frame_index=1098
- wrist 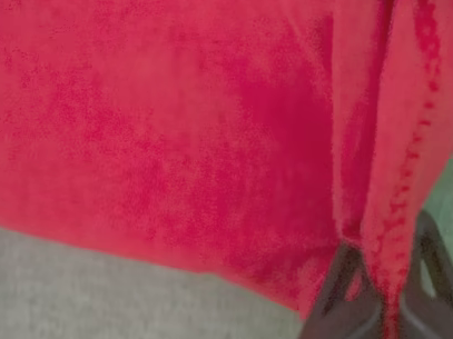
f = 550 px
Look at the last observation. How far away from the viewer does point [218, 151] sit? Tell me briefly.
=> Estimated at 0.102 m.
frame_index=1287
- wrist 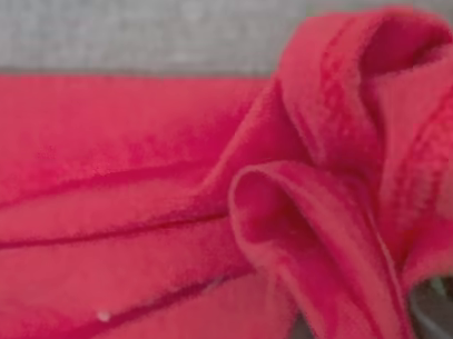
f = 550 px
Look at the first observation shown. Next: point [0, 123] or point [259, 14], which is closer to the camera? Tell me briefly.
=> Point [259, 14], by the look of it.
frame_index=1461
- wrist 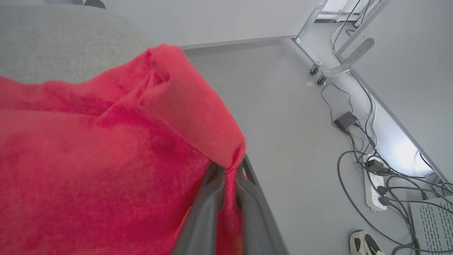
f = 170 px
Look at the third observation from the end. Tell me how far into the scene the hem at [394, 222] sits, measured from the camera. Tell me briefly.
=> 0.085 m.
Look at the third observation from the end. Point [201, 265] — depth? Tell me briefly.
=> 0.109 m or so.
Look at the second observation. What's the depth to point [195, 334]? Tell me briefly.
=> It's roughly 0.102 m from the lens.
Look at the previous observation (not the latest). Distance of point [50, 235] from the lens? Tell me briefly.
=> It's about 0.115 m away.
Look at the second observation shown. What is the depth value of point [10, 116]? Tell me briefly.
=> I'd estimate 0.119 m.
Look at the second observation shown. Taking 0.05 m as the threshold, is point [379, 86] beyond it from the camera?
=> yes
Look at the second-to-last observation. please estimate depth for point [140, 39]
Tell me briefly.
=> About 0.113 m.
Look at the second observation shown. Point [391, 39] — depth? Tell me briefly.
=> Its depth is about 0.078 m.
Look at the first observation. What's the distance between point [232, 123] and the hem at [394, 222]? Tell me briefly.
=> I get 0.034 m.
